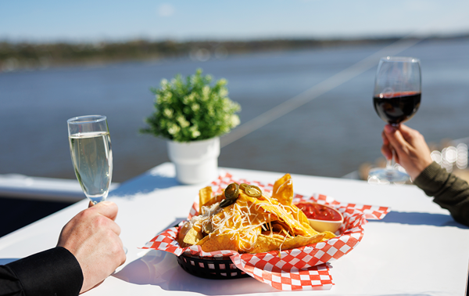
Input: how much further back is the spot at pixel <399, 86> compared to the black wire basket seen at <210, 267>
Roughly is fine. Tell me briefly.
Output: Roughly 9 inches.
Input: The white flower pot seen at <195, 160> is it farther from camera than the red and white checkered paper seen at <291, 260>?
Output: yes
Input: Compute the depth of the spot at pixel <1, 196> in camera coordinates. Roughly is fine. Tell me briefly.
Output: Roughly 52 inches.
